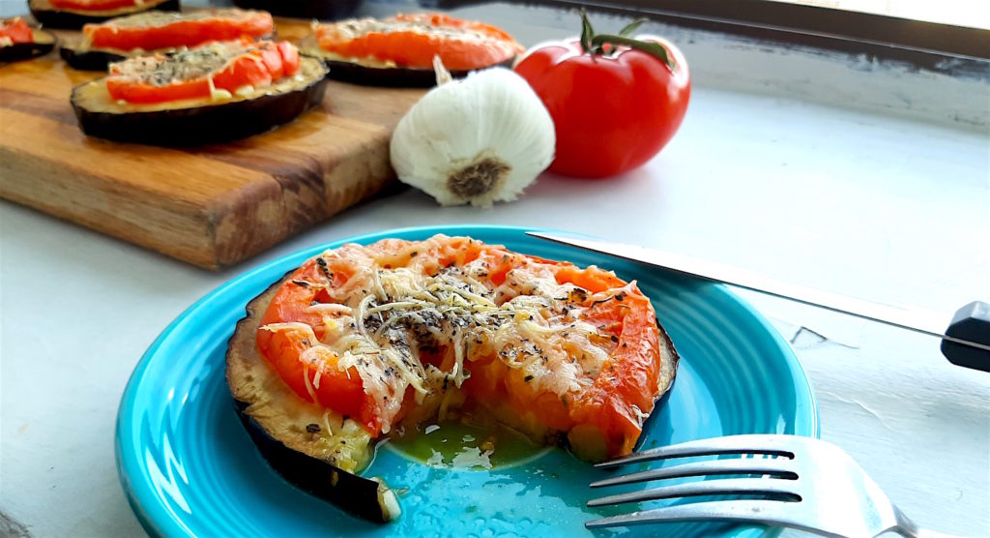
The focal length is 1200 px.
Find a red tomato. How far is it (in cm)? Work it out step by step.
Pixel: (609, 100)
Opposite edges: (543, 100), (688, 98)
Size in the image = sqrt((688 - 543)^2 + (100 - 98)^2) = 145 px
True size: about 5.2 cm
Depth = focal length * true size / size in the image = 1200 * 5.2 / 145 = 43.0 cm
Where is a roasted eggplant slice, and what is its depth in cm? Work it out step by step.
Pixel: (433, 349)
Opposite edges: (227, 373), (670, 342)
Size in the image = sqrt((670 - 227)^2 + (373 - 342)^2) = 444 px
True size: about 11.0 cm
Depth = focal length * true size / size in the image = 1200 * 11.0 / 444 = 29.7 cm
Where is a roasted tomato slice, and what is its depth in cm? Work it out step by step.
Pixel: (201, 72)
Opposite edges: (108, 85), (298, 57)
Size in the image = sqrt((298 - 108)^2 + (85 - 57)^2) = 192 px
True size: about 7.0 cm
Depth = focal length * true size / size in the image = 1200 * 7.0 / 192 = 43.8 cm
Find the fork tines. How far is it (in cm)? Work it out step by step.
Pixel: (705, 470)
Opposite edges: (588, 502), (794, 463)
Size in the image = sqrt((794 - 588)^2 + (502 - 463)^2) = 210 px
True size: about 4.7 cm
Depth = focal length * true size / size in the image = 1200 * 4.7 / 210 = 26.9 cm
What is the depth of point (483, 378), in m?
0.300
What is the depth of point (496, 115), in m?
0.403
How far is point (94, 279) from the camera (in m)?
0.372
